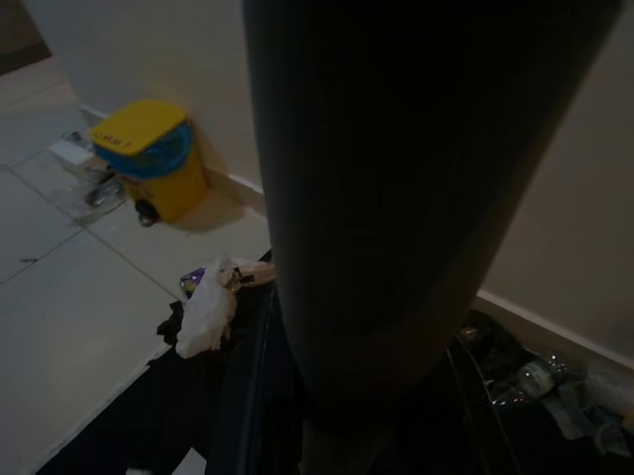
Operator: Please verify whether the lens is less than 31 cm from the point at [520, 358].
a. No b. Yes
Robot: a.
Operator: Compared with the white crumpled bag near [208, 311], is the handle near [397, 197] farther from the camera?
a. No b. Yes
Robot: a.
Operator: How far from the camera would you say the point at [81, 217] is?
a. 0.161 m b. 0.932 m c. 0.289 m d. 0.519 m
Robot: b.
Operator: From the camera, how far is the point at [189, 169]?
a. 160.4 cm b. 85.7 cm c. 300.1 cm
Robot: b.
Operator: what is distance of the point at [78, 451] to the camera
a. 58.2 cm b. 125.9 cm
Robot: a.
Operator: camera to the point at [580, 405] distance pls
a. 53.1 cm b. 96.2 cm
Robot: a.
